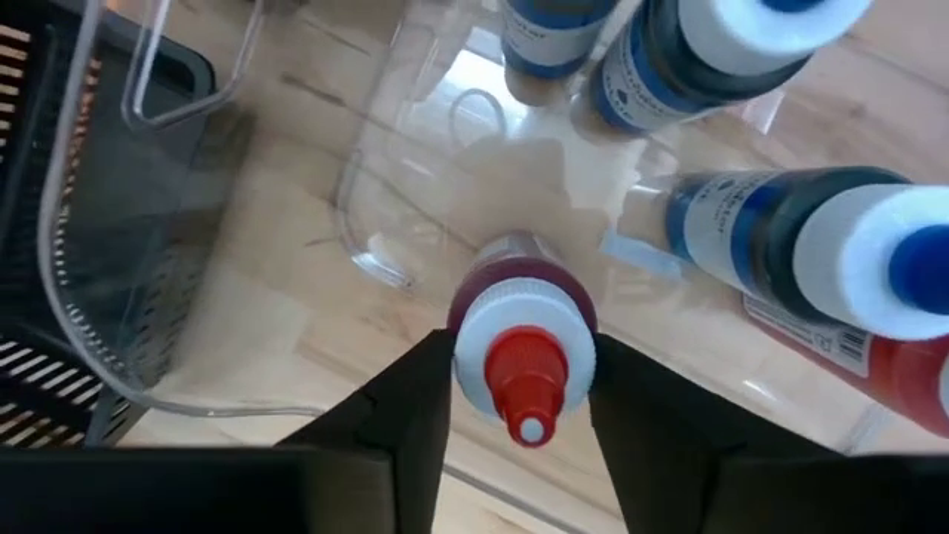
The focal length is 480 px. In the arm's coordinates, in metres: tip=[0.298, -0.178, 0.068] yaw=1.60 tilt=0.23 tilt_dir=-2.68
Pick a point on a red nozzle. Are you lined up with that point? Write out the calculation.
Red nozzle: pixel (522, 364)
Spot straight below the gripper: (522, 351)
Offset right in the picture ≈ 0.000 m
Offset up in the picture ≈ 0.006 m, ignoring height (the point only appears below the landing spot because of the viewpoint)
Picture right, in the arm's axes = (cos(yaw), sin(yaw)) = (cos(1.60), sin(1.60)) = (-0.029, 1.000)
Picture up, in the arm's axes = (-sin(yaw), cos(yaw)) = (-1.000, -0.029)
Move = offset right * picture right + offset up * picture up = 0.000 * (-0.029, 1.000) + 0.006 * (-1.000, -0.029) = (-0.006, 0.000) m
Target = tip + move = (0.298, -0.178) + (-0.006, 0.000) = (0.292, -0.178) m
Length of the move = sqrt((-0.006)^2 + 0.000^2) = 0.006 m
Lined up (within 0.02 m)? 0.006 < 0.02, so yes
